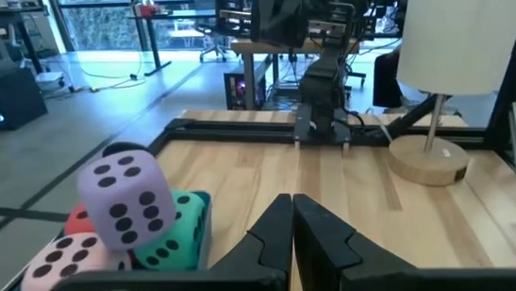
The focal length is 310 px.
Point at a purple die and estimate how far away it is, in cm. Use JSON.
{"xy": [125, 196], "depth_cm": 29.9}
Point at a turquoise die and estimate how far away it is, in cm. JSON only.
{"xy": [169, 253], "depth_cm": 37.6}
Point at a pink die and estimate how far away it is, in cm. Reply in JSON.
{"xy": [77, 253], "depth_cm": 32.7}
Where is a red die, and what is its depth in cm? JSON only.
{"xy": [79, 224], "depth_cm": 36.9}
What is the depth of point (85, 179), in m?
0.313
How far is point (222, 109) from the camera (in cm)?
314.6
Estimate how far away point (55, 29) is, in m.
4.736
